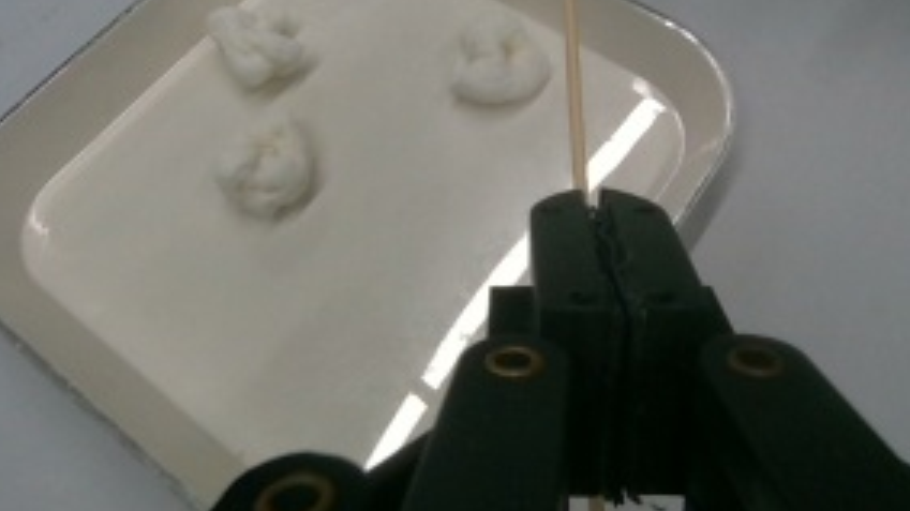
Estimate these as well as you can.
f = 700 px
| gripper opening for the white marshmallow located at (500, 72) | 2.4 centimeters |
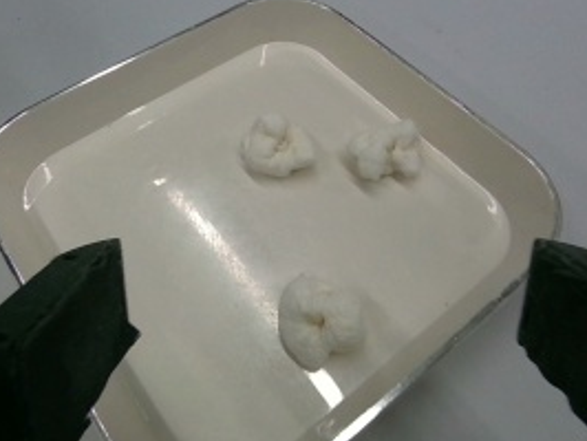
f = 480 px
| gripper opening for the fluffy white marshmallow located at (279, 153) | 2.3 centimeters |
